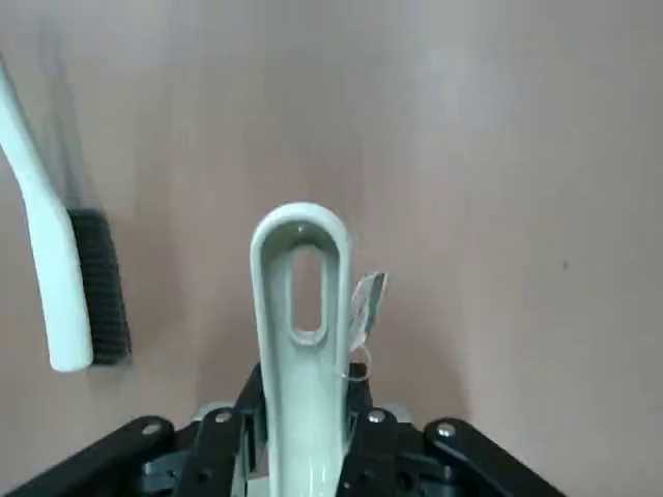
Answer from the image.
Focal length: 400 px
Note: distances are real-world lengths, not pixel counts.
What distance is there between the spot at pixel x=166, y=129 and the spot at pixel x=336, y=126? A rough figure will do.

roughly 16 cm

Let me know the depth of the spot at pixel x=336, y=126. A rough figure will do.

roughly 35 cm

Does the spot at pixel x=13, y=298 or the spot at pixel x=366, y=118 sit farther from the camera?

the spot at pixel x=13, y=298

the depth at the spot at pixel x=285, y=188? A rough figure will do.

roughly 36 cm

